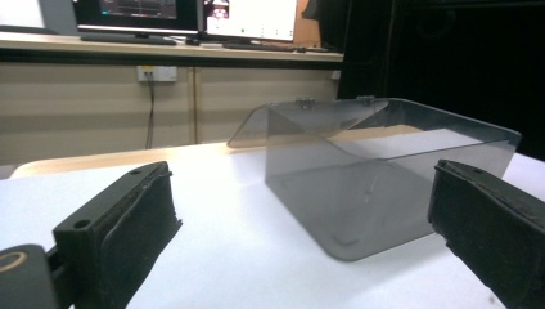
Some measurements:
**Which would the camera see as farther away: the box at (378, 171) or the surface at (197, 198)?**
The surface at (197, 198).

**How far is the box at (378, 171) to the surface at (130, 237)?**
6.9 inches.

**What is the distance between the surface at (435, 256) and the surface at (476, 238), measured point to point?**
8.4 inches.

**Is the surface at (393, 139) nearer to the camera than the surface at (476, 238), or the other way round?**
The surface at (476, 238).

**Which one is farther, camera-wise: the surface at (130, 237) or the surface at (135, 74)?**
The surface at (135, 74).

**closer to camera: the surface at (428, 40) or the surface at (435, 256)?**
The surface at (435, 256).

**How long would a straight line from the surface at (135, 74) to the surface at (393, 139) be?**
47.6 inches.

